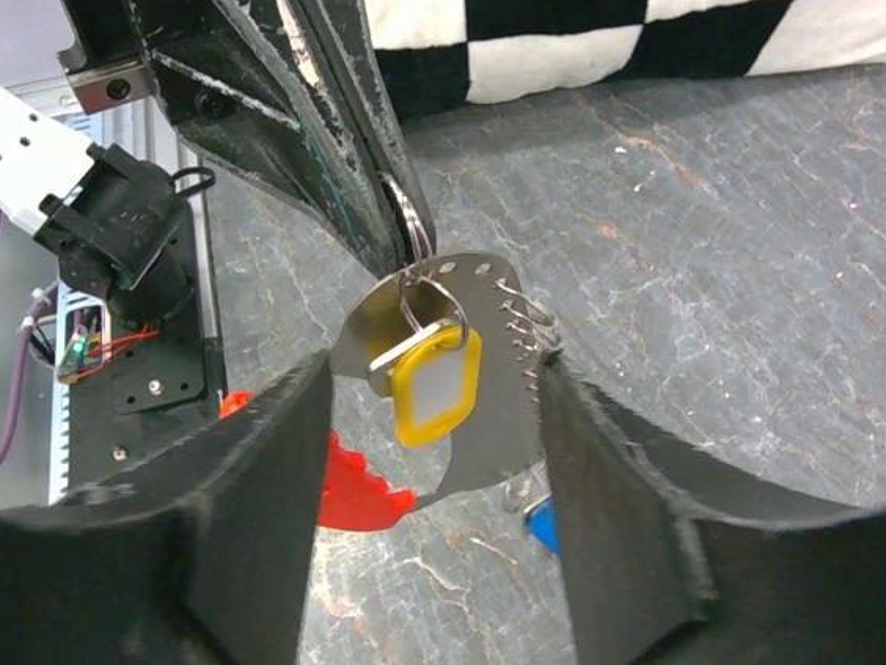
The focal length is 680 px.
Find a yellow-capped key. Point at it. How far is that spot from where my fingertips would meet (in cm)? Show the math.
Where the fingertips would meet: at (434, 366), depth ≈ 15.0 cm
Yellow-capped key: at (437, 370), depth ≈ 14.6 cm
Ahead = object depth − fingertip depth = 14.6 − 15.0 = -0.4 cm
Right of the fingertips ≈ 0.1 cm
Down from the fingertips ≈ 0.0 cm
Straight-line distance = √(ahead² + right² + down²) = √((-0.4)² + 0.1² + 0.0²) = 0.4 cm
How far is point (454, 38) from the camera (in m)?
0.54
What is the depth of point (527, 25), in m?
0.54
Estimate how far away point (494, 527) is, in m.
0.46
